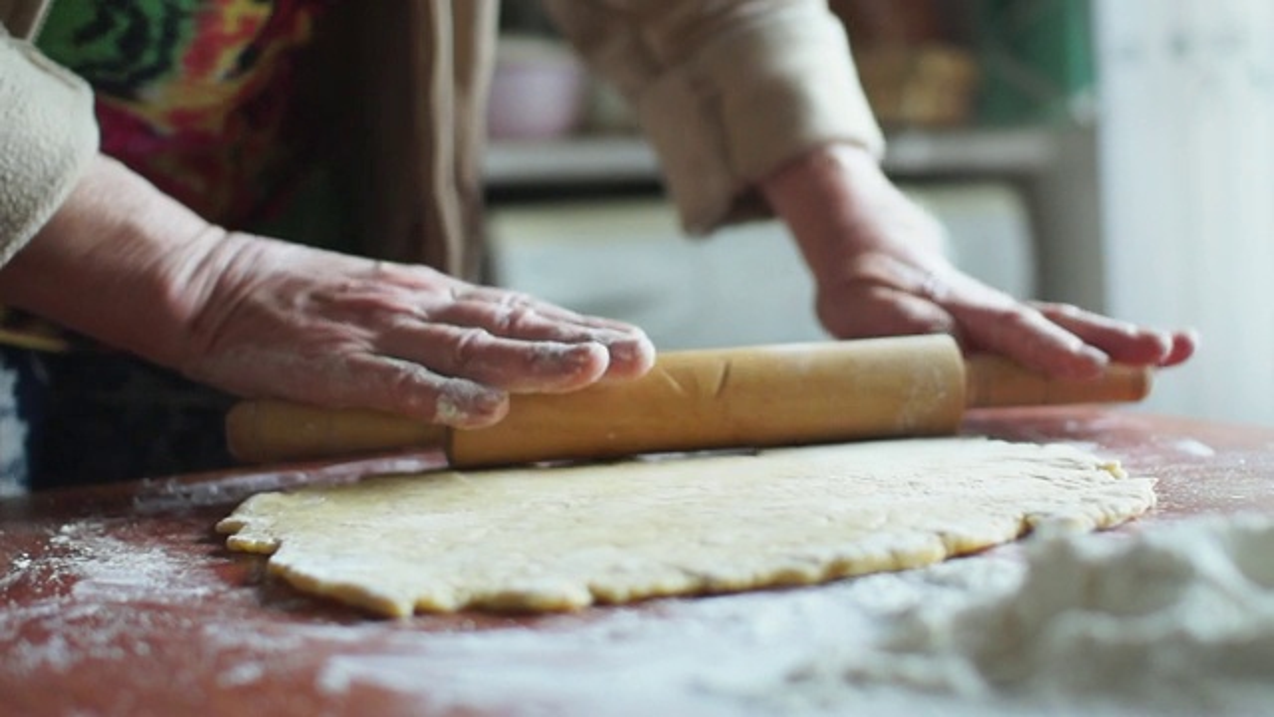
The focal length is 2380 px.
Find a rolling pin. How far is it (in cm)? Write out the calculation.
Pixel: (697, 409)
Opposite edges: (235, 441), (1143, 369)
Size in pixels = sqrt((1143 - 235)^2 + (441 - 369)^2) = 911 px
True size ≈ 39.2 cm
Distance = focal length * true size / size in pixels = 2380 * 39.2 / 911 = 102.4 cm
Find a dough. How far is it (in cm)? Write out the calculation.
Pixel: (671, 526)
Opposite edges: (233, 542), (1149, 486)
Size in pixels = sqrt((1149 - 233)^2 + (542 - 486)^2) = 918 px
True size ≈ 33.8 cm
Distance = focal length * true size / size in pixels = 2380 * 33.8 / 918 = 87.6 cm
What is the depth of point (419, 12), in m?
1.170
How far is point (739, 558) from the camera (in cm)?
82.0
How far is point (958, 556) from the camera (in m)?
0.840
